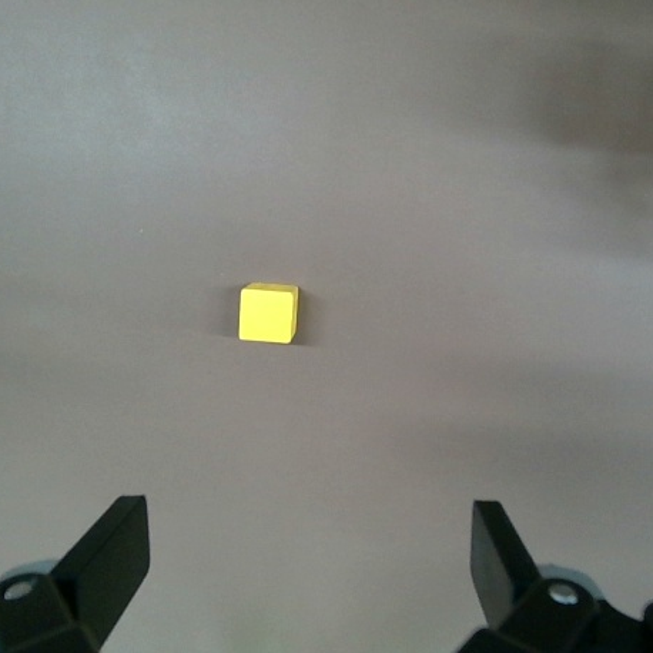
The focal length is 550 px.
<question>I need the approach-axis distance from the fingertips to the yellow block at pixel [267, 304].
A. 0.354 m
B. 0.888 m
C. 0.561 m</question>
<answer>A.</answer>
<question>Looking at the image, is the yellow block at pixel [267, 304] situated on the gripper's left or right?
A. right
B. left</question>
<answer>B.</answer>
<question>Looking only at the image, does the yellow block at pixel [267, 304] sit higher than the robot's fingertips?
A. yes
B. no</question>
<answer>A.</answer>
